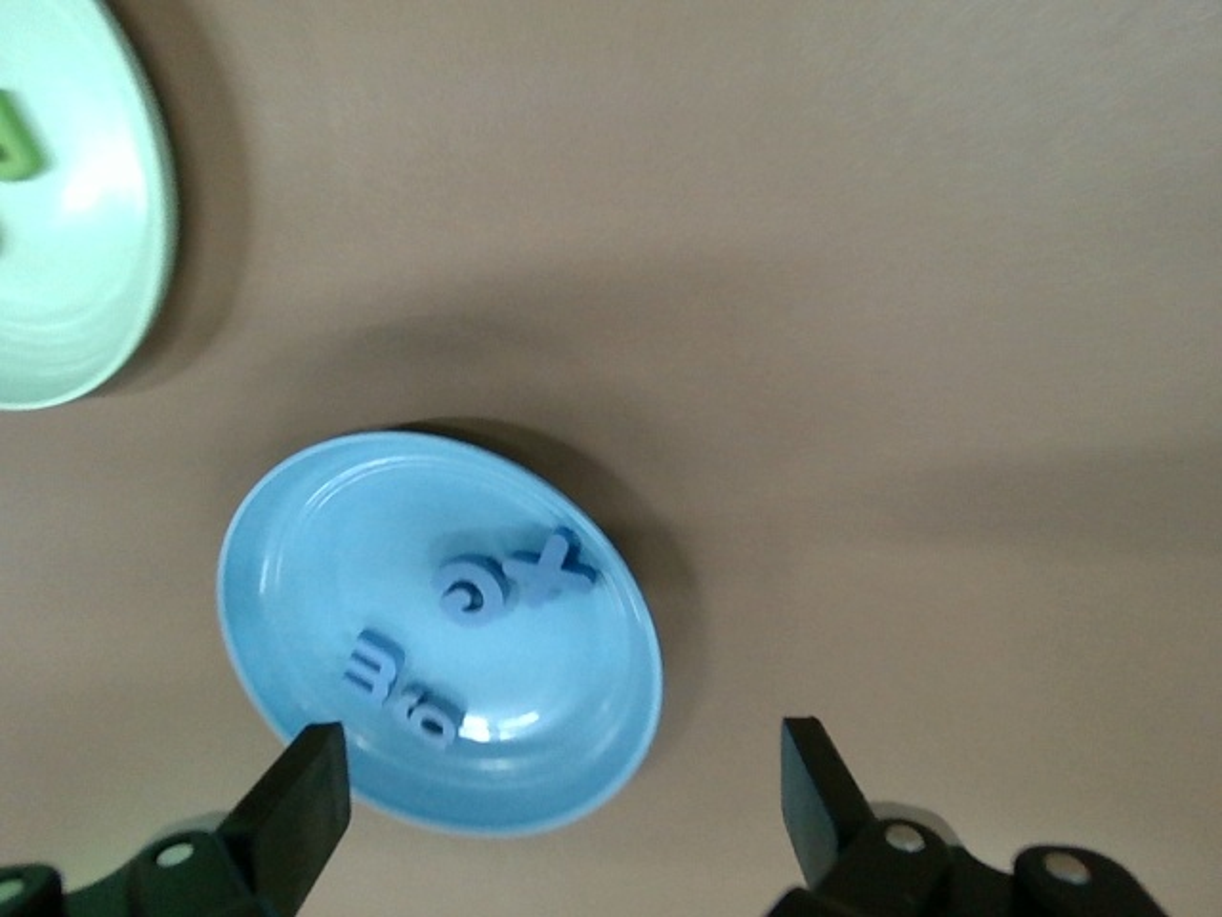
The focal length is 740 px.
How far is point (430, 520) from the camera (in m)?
0.292
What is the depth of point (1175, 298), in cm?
21.8
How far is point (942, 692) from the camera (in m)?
0.282
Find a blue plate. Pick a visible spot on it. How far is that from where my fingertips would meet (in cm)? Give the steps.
Where the fingertips would meet: at (566, 730), depth ~ 16.4 cm
Blue plate: at (417, 593), depth ~ 30.8 cm
Ahead = object depth - fingertip depth = 30.8 - 16.4 = 14.4 cm
Right of the fingertips ~ -7.2 cm
Down from the fingertips ~ -0.5 cm
Distance = sqrt(ahead**2 + right**2 + down**2) = sqrt(14.4**2 + (-7.2)**2 + (-0.5)**2) = 16.1 cm
